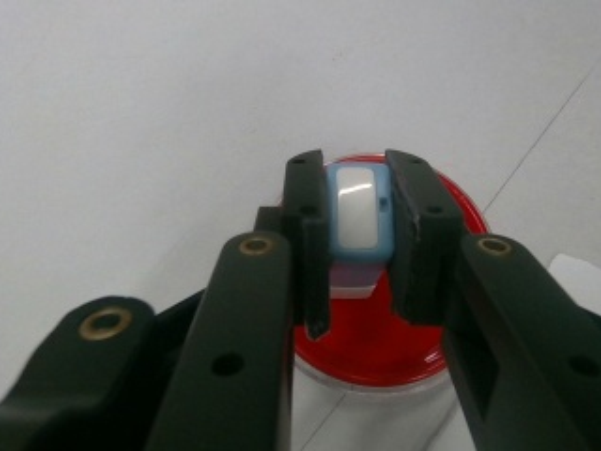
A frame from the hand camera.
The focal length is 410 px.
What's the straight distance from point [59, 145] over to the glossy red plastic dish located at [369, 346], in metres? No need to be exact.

0.15

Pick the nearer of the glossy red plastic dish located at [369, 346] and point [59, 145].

glossy red plastic dish located at [369, 346]

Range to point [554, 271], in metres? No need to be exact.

0.14

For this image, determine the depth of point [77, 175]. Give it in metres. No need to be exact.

0.17

